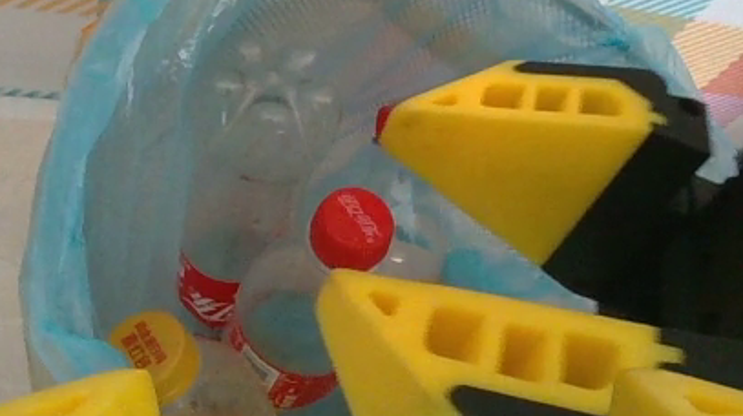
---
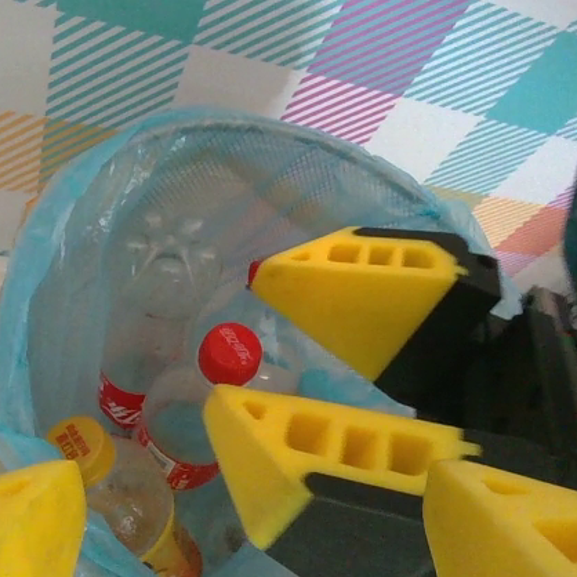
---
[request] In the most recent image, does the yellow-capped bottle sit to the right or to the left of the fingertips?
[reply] Left
